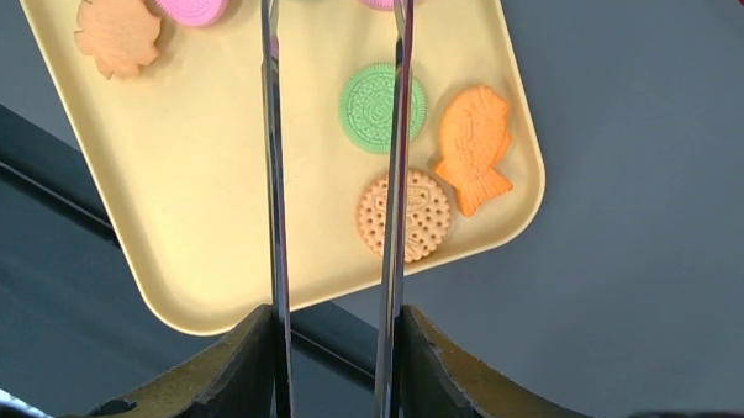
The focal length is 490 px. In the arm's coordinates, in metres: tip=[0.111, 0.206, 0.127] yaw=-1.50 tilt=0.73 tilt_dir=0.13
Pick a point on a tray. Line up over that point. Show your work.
Tray: pixel (172, 138)
Spot straight below the gripper: (352, 255)
Error right in the picture ≈ -0.096 m
Error up in the picture ≈ 0.062 m
Picture right, in the arm's axes = (cos(yaw), sin(yaw)) = (cos(-1.50), sin(-1.50)) = (0.071, -0.997)
Picture up, in the arm's axes = (-sin(yaw), cos(yaw)) = (0.997, 0.071)
Move = error right × picture right + error up × picture up = -0.096 × (0.071, -0.997) + 0.062 × (0.997, 0.071) = (0.055, 0.100) m
Target = tip + move = (0.111, 0.206) + (0.055, 0.100) = (0.166, 0.306) m
Distance to move = √(0.055² + 0.100²) = 0.114 m
Lined up to begin with (within 0.02 m)? 0.114 ≥ 0.02, so no
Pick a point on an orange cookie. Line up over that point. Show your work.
Orange cookie: pixel (120, 31)
Spot straight below the gripper: (352, 255)
Error right in the picture ≈ -0.113 m
Error up in the picture ≈ 0.112 m
Picture right, in the arm's axes = (cos(yaw), sin(yaw)) = (cos(-1.50), sin(-1.50)) = (0.071, -0.997)
Picture up, in the arm's axes = (-sin(yaw), cos(yaw)) = (0.997, 0.071)
Move = error right × picture right + error up × picture up = -0.113 × (0.071, -0.997) + 0.112 × (0.997, 0.071) = (0.104, 0.121) m
Target = tip + move = (0.111, 0.206) + (0.104, 0.121) = (0.215, 0.327) m
Distance to move = √(0.104² + 0.121²) = 0.160 m
Lined up to begin with (within 0.02 m)? 0.160 ≥ 0.02, so no
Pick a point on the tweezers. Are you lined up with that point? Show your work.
Tweezers: pixel (268, 9)
Spot straight below the gripper: (352, 255)
Error right in the picture ≈ -0.042 m
Error up in the picture ≈ 0.124 m
Picture right, in the arm's axes = (cos(yaw), sin(yaw)) = (cos(-1.50), sin(-1.50)) = (0.071, -0.997)
Picture up, in the arm's axes = (-sin(yaw), cos(yaw)) = (0.997, 0.071)
Move = error right × picture right + error up × picture up = -0.042 × (0.071, -0.997) + 0.124 × (0.997, 0.071) = (0.121, 0.051) m
Target = tip + move = (0.111, 0.206) + (0.121, 0.051) = (0.232, 0.257) m
Distance to move = √(0.121² + 0.051²) = 0.131 m
Lined up (within 0.02 m)? 0.131 ≥ 0.02, so no
